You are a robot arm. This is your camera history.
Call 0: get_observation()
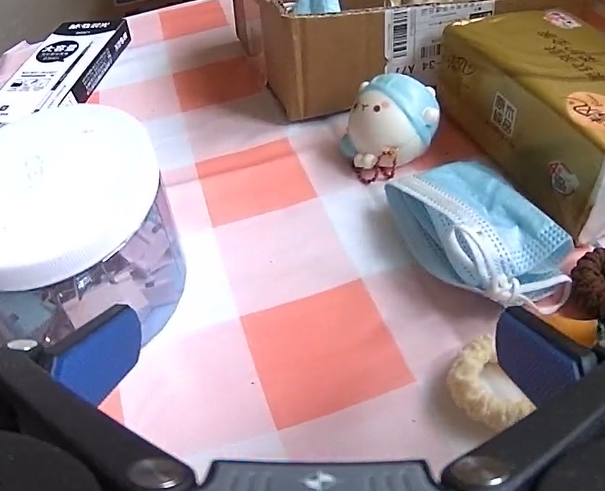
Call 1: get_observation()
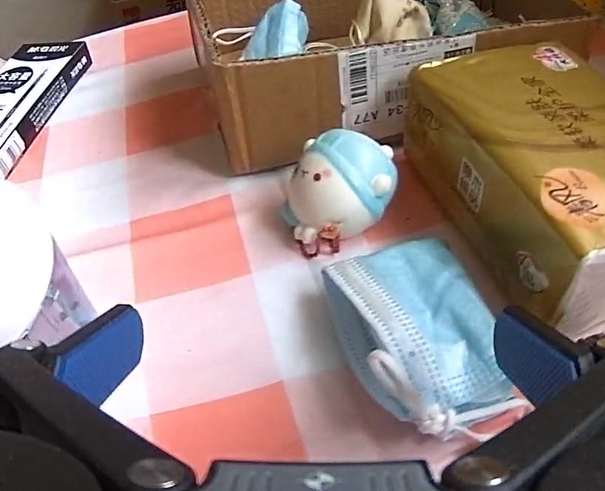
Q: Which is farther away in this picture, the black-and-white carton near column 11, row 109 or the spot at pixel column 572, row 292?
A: black-and-white carton near column 11, row 109
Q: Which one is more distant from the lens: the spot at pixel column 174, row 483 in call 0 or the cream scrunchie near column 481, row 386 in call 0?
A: cream scrunchie near column 481, row 386 in call 0
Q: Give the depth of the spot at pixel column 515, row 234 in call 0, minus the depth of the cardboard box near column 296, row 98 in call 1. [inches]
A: -1.7
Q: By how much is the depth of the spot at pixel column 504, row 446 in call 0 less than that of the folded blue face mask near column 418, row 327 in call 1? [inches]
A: 4.7
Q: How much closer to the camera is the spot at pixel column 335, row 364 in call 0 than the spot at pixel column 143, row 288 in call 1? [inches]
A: 1.4
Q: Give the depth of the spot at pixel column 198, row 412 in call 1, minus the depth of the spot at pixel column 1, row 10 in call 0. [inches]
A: -33.5
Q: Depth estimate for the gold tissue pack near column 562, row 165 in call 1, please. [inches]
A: 7.6
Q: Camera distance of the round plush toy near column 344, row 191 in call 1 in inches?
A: 9.1
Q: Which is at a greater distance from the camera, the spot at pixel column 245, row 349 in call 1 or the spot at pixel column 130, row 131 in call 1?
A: spot at pixel column 130, row 131 in call 1
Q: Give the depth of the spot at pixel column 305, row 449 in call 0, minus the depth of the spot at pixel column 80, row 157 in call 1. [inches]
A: -5.1
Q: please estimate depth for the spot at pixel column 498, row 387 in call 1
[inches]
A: 6.9
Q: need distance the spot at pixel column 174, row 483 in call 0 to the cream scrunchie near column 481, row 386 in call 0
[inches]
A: 5.9
